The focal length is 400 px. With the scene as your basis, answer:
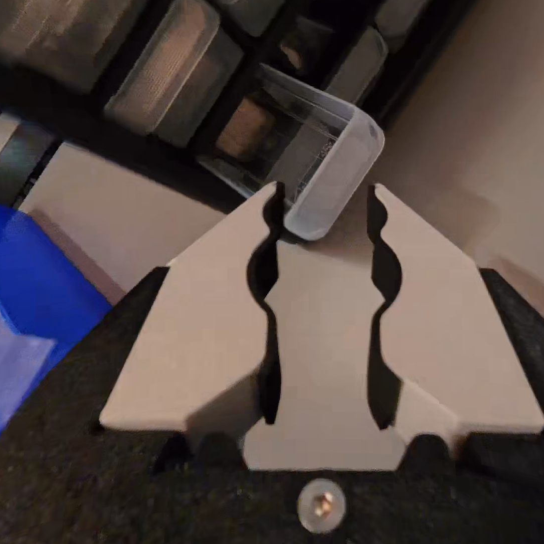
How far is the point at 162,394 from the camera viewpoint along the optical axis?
0.239 ft

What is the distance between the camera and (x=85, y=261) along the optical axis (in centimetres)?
40.8

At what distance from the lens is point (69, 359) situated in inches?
3.18

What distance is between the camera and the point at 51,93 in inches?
5.13

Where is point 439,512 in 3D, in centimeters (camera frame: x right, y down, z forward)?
(2.1, 2.9, 5.1)

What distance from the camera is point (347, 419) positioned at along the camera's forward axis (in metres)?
0.24

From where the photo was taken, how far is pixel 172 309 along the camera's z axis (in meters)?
0.09

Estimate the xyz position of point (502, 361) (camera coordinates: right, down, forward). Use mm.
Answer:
(42, 16, 70)

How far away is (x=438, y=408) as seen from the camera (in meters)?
0.07

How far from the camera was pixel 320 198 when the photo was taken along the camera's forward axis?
157mm

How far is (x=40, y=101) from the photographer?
0.13 metres

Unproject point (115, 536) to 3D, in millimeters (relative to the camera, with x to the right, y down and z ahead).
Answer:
(-17, 30, 54)
